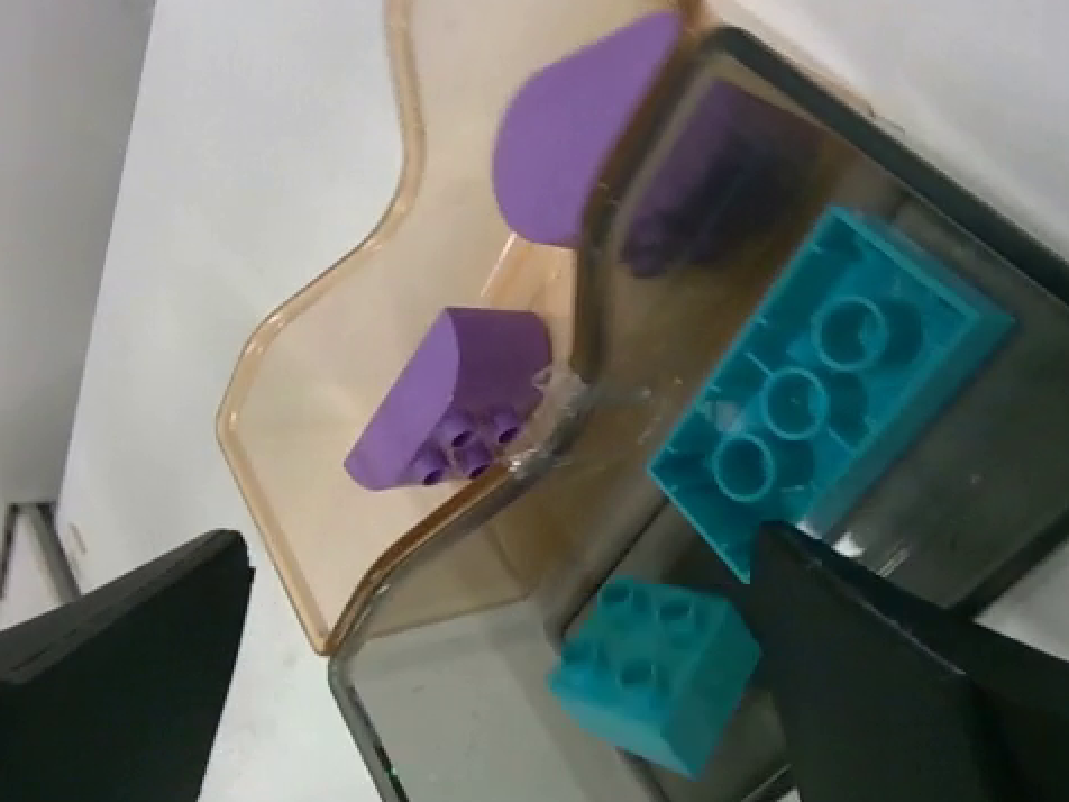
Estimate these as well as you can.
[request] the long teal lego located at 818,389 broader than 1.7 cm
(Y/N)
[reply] Y
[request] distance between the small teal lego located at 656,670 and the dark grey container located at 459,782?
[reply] 5.1 cm
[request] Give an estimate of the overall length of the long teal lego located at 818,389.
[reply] 6.4 cm
